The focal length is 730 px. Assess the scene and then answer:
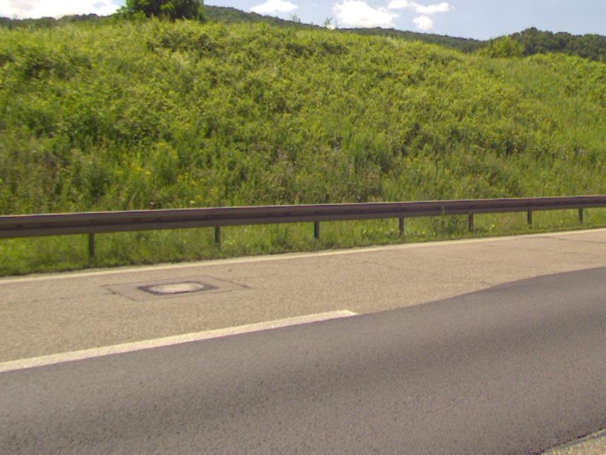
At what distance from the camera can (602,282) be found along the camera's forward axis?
8.83 meters

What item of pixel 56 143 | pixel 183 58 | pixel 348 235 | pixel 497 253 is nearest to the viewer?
pixel 497 253

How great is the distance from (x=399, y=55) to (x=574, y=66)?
13.5m

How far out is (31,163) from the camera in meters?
14.3

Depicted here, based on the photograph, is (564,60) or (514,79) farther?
(564,60)

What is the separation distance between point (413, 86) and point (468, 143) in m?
3.14

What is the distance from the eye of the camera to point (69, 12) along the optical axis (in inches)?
823

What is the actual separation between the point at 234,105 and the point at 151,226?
25.4 ft

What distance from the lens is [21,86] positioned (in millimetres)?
16931

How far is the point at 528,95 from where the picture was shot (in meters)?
28.8

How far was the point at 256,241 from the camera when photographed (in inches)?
513

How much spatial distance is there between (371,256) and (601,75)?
91.7 feet

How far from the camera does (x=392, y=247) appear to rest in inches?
514

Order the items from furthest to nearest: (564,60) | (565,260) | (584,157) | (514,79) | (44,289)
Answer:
(564,60) > (514,79) > (584,157) > (565,260) > (44,289)

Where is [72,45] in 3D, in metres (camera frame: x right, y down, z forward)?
(-5.74, -4.47, 19.23)

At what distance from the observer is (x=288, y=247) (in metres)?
12.9

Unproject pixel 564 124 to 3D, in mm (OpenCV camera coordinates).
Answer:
(9878, -3678, 26218)

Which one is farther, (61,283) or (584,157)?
(584,157)

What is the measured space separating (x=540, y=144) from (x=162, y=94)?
12.4 metres

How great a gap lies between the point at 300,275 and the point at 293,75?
1272 centimetres

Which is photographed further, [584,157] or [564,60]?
[564,60]

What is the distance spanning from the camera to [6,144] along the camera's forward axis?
14.8 meters

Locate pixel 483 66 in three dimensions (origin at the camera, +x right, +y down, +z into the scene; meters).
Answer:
(7.83, -6.73, 30.54)
